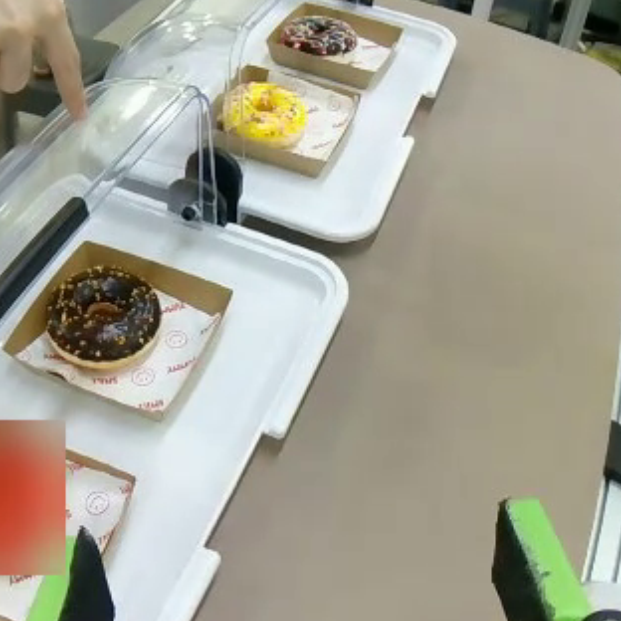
<question>Would the chocolate donut make it through a 3 in-wide passage?
A: No
B: Yes</question>
<answer>A: No</answer>
